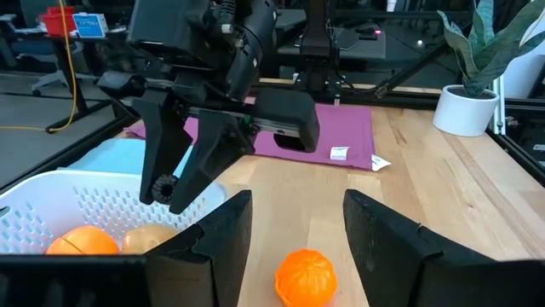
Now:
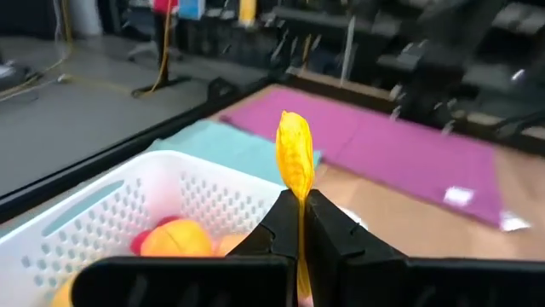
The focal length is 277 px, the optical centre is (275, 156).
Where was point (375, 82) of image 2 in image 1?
[282, 74]
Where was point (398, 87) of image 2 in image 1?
[296, 75]
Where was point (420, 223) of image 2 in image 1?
[308, 181]
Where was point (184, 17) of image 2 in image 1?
[86, 37]
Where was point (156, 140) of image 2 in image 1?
[60, 166]
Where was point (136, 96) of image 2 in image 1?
[52, 132]
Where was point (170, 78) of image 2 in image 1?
[89, 106]
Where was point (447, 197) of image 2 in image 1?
[332, 156]
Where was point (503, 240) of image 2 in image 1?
[373, 178]
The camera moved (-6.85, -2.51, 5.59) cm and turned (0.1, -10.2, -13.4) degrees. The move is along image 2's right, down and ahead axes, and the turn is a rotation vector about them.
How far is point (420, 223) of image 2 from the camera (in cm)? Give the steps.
Match in image 1: (308, 181)
Lens distortion: small
With the camera's turn undone = (308, 181) rotated by (-0.1, 10.2, 13.4) degrees = (352, 196)
Disparity in x = 352 - 420 = -68 px
Pixels from centre = 352 - 275 = 77 px
Depth = (focal length × move right - pixels from centre × move ahead) / disparity = (277 × (-6.85) - 77 × 5.59) / (-68) = (-1897.45 - 430.43) / (-68) = -2327.88 / (-68) = 34.2 cm
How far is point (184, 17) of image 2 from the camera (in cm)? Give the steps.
Match in image 1: (86, 37)
Lens distortion: small
With the camera's turn undone = (86, 37) rotated by (-0.1, 10.2, 13.4) degrees = (179, 16)
Disparity in x = 179 - 184 = -5 px, too small to triangulate
Depth ≈ 210.4 cm
